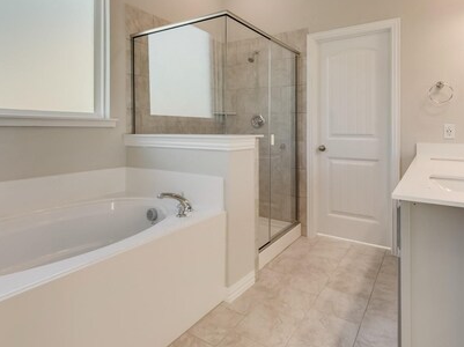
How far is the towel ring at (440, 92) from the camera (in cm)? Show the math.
Edge pixels: (427, 92), (454, 92)
True size: about 20.3 cm
Size in pixels = 454 - 427 = 27 px
Focal length: about 290 px
Distance from the camera = focal length * true size / size in pixels = 290 * 20.3 / 27 = 218.0 cm
